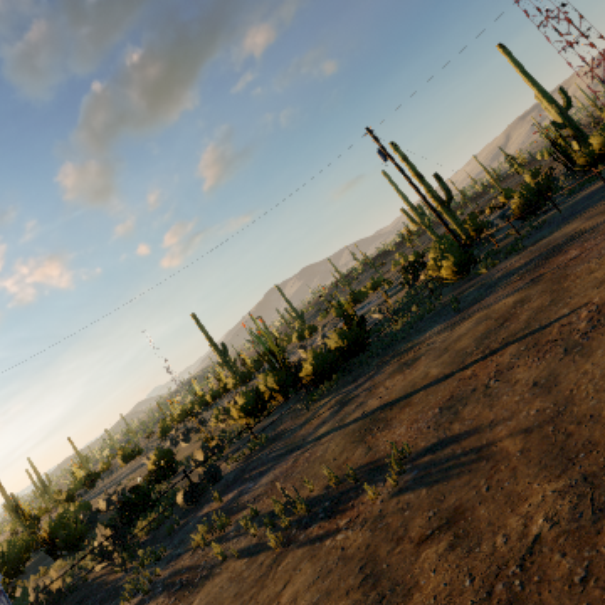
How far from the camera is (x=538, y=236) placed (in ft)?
74.0

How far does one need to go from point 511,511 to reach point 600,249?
9548mm

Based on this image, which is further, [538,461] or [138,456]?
[138,456]

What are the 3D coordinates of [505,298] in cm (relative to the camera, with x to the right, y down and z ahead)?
(574, -25, 1586)

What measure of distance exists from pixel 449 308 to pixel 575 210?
7.26 meters

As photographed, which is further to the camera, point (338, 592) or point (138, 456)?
point (138, 456)

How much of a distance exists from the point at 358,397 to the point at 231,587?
25.9ft

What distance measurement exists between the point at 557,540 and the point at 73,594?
56.8 feet

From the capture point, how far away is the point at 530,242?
22402 mm

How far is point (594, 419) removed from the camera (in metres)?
6.71

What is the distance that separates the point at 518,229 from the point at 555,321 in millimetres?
19351

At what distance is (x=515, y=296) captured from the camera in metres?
15.1

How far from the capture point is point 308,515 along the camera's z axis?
10.3 m

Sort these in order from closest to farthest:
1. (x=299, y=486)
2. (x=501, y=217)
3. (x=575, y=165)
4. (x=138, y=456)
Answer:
(x=299, y=486) < (x=575, y=165) < (x=501, y=217) < (x=138, y=456)

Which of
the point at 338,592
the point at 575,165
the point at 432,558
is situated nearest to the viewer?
the point at 432,558

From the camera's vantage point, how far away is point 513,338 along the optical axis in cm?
1162

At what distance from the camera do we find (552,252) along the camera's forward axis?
17.5 m

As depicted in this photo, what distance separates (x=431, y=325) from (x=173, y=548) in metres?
10.9

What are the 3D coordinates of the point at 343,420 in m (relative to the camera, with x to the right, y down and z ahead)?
(1.06, 3.06, 15.18)

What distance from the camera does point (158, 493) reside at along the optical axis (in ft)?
68.9

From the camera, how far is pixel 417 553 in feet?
21.9

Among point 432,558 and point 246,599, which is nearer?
point 432,558

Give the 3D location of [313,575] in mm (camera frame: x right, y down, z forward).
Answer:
(114, 3624, 7931)
